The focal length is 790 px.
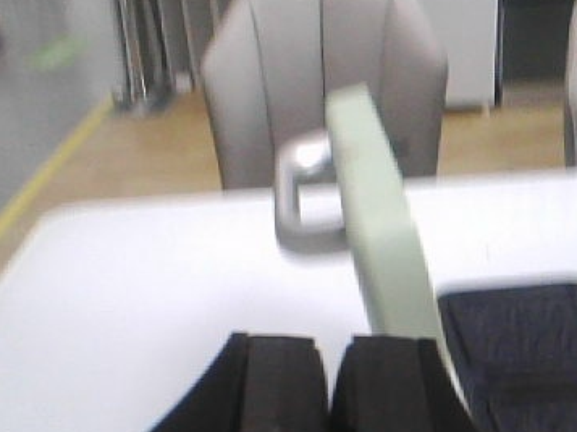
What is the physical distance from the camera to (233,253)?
2.816 ft

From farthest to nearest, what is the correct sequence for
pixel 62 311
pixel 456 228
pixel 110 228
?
pixel 110 228 → pixel 456 228 → pixel 62 311

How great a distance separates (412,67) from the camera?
61.24 inches

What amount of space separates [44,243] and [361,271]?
0.638 metres

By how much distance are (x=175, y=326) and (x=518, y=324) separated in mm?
316

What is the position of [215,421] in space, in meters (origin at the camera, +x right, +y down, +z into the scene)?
(-0.008, 0.023, 0.091)

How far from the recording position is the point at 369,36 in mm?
1617

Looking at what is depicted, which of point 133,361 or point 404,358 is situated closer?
point 404,358

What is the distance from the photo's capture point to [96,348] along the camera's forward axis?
2.362ft

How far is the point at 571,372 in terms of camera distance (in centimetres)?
53.3

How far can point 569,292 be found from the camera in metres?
0.619

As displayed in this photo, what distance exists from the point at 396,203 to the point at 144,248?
562 mm

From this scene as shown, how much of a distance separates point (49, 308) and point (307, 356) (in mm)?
721

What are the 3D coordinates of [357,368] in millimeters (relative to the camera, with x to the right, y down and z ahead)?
(9, 20, 104)

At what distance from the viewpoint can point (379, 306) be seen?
0.351 metres

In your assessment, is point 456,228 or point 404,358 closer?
point 404,358

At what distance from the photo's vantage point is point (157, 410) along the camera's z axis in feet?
2.092

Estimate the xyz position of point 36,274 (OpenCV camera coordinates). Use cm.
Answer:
(-26.4, 6.1, 85.4)

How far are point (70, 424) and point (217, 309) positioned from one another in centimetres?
17.9

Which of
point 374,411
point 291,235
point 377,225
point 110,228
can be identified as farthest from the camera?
point 110,228

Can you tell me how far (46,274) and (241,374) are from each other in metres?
0.789

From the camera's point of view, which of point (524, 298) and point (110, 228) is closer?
point (524, 298)

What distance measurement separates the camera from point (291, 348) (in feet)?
0.367
